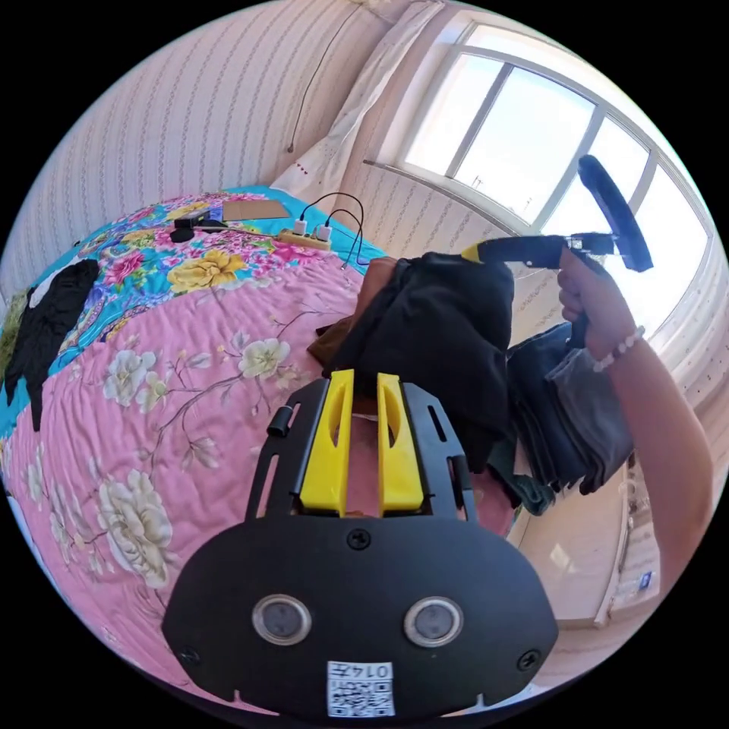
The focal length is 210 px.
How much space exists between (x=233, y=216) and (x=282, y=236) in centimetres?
33.9

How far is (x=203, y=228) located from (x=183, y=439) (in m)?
0.818

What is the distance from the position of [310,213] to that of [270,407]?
38.93 inches

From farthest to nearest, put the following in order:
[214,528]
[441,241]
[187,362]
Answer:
[441,241]
[187,362]
[214,528]

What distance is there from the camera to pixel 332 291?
54.5 cm

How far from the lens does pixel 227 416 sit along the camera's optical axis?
0.293 m

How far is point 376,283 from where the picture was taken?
1.081 feet

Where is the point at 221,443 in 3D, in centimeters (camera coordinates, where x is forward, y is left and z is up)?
(26.9, 22.3, -11.1)

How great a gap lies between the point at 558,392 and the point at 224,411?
0.513 meters

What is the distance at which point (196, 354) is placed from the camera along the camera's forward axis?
0.323m

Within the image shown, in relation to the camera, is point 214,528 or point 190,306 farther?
point 190,306

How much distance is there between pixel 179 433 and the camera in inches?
9.68

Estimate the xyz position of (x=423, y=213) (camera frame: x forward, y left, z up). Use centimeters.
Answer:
(108.0, -34.5, 96.9)

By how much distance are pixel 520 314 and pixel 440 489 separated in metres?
1.327

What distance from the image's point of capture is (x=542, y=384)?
255 mm

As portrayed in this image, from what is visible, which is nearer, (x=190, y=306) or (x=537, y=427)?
(x=537, y=427)

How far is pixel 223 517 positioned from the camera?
21.4 centimetres

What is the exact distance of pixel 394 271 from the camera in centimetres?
33.4

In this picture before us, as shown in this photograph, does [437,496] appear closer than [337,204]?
Yes

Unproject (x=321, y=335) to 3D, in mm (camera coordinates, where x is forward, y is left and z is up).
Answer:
(444, 98, 76)

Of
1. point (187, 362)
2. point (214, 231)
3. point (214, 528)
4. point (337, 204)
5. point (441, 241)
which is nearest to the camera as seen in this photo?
point (214, 528)

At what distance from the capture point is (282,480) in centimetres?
6.4

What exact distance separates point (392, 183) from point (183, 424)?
164.0 cm
